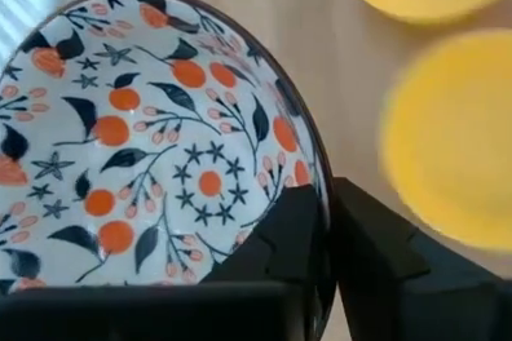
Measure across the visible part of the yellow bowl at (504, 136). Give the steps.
Real size ≈ 12.3 cm
Edge pixels: (506, 30), (506, 251)
Size in pixels = 251 − 30 = 221 px
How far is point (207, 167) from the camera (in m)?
0.154
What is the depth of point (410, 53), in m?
0.302
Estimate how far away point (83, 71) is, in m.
0.146
